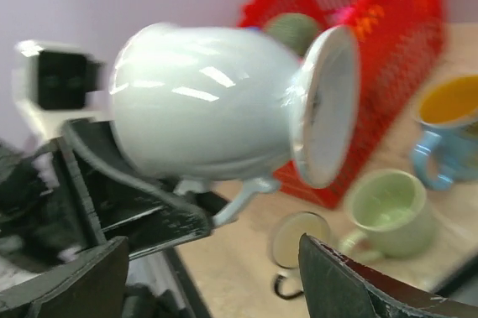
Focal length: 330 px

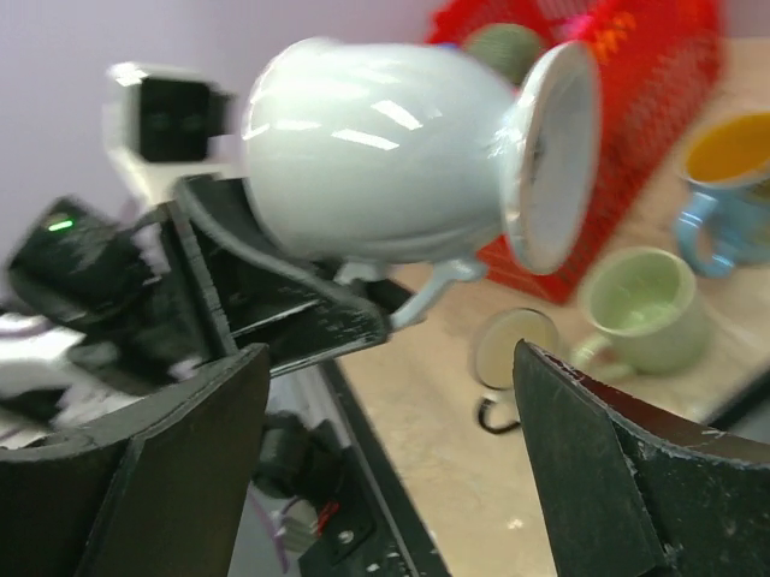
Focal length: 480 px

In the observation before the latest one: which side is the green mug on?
right
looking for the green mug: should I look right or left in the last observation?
right
